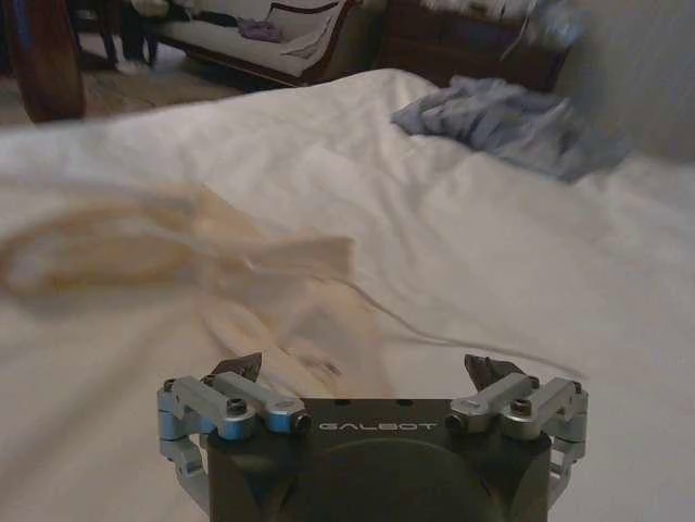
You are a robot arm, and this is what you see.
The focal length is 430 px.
Between point (337, 94) and point (595, 54), the greater distance from the camera belongs to point (595, 54).
Of point (559, 109) and point (261, 72), the one in front from the camera's view is point (559, 109).
Measured from the camera, point (45, 505) is 22.3 cm away.
Looking at point (660, 336) and point (270, 190), the camera sits closer to point (660, 336).
The 3D distance between point (559, 109) and point (660, 336) comes to 72.7 cm.
